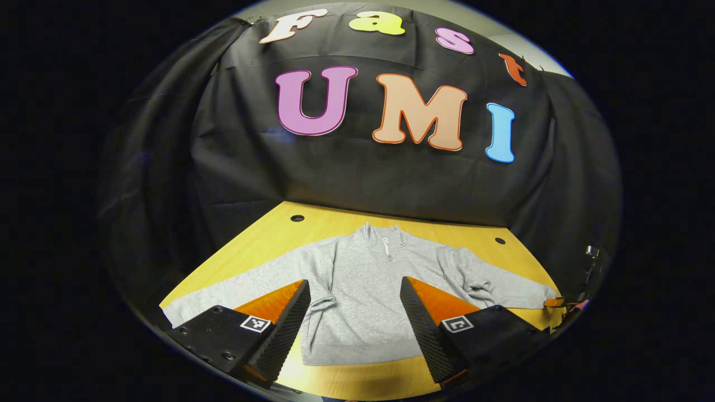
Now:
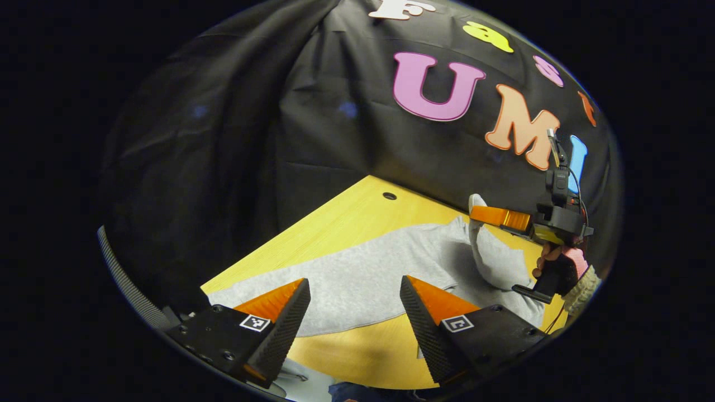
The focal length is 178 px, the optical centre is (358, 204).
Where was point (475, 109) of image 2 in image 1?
[355, 111]
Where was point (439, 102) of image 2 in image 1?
[318, 115]
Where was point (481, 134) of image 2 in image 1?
[369, 134]
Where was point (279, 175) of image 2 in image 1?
[209, 216]
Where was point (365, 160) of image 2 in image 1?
[274, 188]
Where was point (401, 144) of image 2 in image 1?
[297, 165]
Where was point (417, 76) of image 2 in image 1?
[295, 95]
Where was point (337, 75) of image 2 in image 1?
[232, 115]
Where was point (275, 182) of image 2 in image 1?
[209, 223]
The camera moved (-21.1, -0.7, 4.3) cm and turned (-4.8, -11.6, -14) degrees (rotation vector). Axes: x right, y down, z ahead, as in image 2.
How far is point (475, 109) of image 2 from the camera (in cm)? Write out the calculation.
In image 1: (355, 111)
Lens distortion: too large to triangulate
Estimated depth ≈ 42.6 cm
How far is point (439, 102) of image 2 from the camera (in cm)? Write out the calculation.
In image 1: (318, 115)
Lens distortion: too large to triangulate
Estimated depth ≈ 47.0 cm
